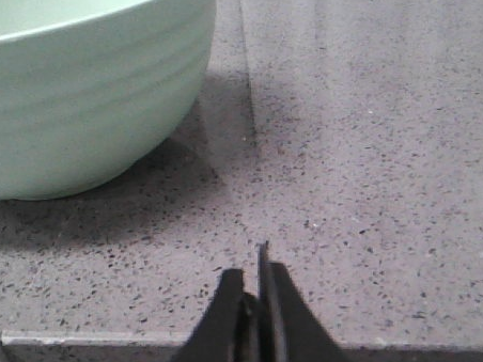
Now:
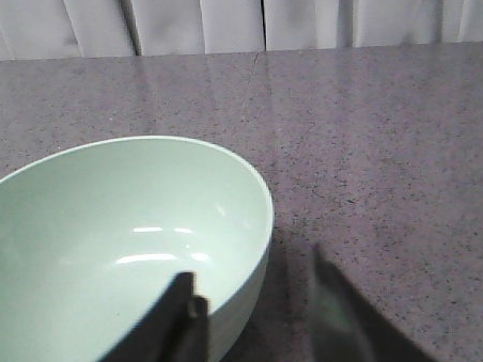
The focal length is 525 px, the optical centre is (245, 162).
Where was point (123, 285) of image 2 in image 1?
hidden
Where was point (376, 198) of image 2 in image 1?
[351, 46]
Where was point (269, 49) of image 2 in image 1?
out of view
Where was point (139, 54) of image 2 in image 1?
out of view
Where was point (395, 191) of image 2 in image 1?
[372, 40]
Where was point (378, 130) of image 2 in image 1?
[354, 3]
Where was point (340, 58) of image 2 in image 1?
out of view
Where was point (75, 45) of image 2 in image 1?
out of view
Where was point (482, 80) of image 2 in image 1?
out of view
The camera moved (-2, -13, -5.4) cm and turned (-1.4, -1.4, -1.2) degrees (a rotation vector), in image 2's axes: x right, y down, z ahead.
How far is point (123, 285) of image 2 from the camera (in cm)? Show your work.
Same point in image 1: hidden, so can't triangulate
Depth ≈ 38.2 cm
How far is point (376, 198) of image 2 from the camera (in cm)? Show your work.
Same point in image 1: (351, 46)
Lens distortion: small
Corrected for the turn = (351, 46) rotated by (1.4, 1.4, 1.2) degrees = (368, 34)
Disparity in y = 34 - 198 = -164 px
Pixels from centre = 34 - 162 = -128 px
Depth = (focal length · move down - pixels from centre · move ahead) / disparity = (525 · (-13) - (-128) · (-5.4)) / (-164) = (-6825 - 691.2) / (-164) = -7516.2 / (-164) = 45.8 cm
